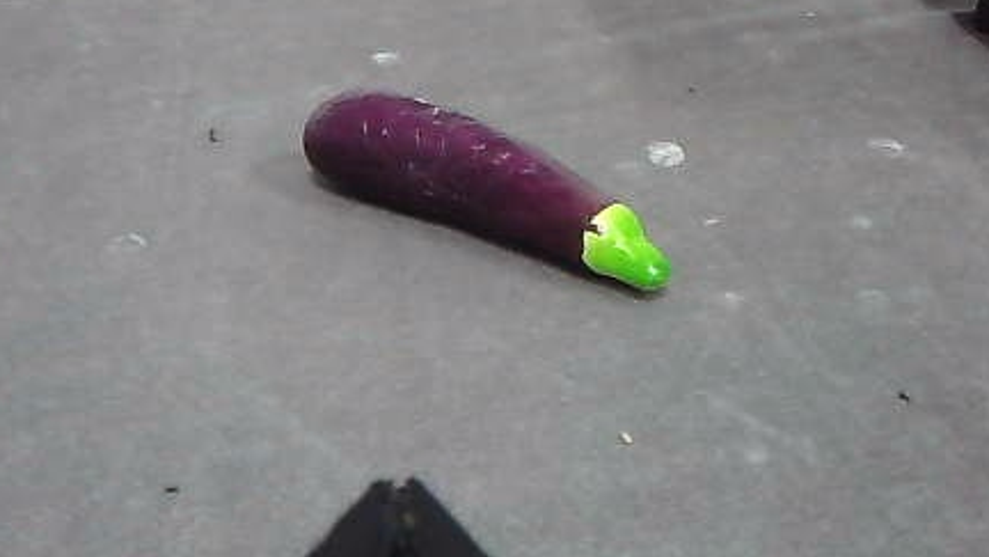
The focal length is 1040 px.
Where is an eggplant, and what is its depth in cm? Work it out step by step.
Pixel: (410, 154)
Opposite edges: (476, 233), (508, 138)
Size in the image = √((508 - 476)² + (233 - 138)²) = 100 px
Physical size ≈ 3.8 cm
Depth = focal length × physical size / size in the image = 1040 × 3.8 / 100 = 39.5 cm
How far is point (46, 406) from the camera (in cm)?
33.5
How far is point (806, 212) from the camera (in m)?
0.40
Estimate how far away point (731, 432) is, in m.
0.30
